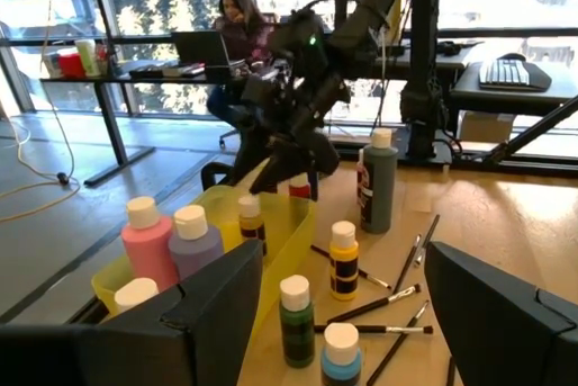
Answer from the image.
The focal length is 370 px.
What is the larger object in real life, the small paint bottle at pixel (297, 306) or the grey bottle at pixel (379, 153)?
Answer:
The grey bottle.
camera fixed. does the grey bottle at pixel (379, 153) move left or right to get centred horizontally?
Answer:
Left.
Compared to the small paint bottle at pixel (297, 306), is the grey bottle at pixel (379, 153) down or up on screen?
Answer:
Up.
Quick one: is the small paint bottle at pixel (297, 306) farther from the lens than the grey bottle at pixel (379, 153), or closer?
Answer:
Closer.
